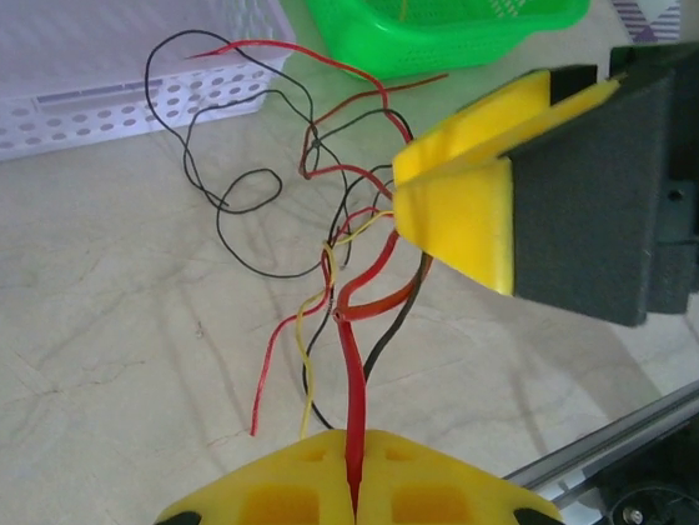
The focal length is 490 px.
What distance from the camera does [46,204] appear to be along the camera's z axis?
0.321 metres

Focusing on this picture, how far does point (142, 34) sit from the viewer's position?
38.6cm

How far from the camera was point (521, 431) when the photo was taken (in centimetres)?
38.1

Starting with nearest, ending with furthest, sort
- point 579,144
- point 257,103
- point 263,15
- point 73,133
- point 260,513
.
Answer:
point 260,513 < point 579,144 < point 73,133 < point 263,15 < point 257,103

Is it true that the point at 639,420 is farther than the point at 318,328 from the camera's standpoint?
Yes

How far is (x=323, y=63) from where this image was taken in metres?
0.439

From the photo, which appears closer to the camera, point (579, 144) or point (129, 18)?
point (579, 144)

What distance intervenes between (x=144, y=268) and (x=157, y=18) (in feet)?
0.695

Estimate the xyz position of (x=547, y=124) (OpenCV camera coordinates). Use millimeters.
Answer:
(47, -33, 117)

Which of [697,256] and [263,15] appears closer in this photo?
[697,256]

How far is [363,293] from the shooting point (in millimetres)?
376

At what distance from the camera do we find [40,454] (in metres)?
0.275

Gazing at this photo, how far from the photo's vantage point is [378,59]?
1.305 ft

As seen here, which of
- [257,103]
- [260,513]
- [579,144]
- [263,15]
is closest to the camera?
[260,513]

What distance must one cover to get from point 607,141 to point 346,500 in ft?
0.292

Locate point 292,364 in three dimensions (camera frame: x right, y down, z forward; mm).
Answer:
(-39, 71, 340)

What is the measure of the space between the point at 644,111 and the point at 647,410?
420 mm

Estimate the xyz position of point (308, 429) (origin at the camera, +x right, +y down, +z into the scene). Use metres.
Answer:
(-0.027, 0.112, 0.328)

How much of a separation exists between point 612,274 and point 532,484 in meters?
0.314

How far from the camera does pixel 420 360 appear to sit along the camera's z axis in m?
0.373

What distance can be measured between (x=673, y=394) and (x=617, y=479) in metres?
0.115

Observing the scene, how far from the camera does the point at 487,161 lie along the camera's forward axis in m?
0.115

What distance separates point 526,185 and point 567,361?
357 mm
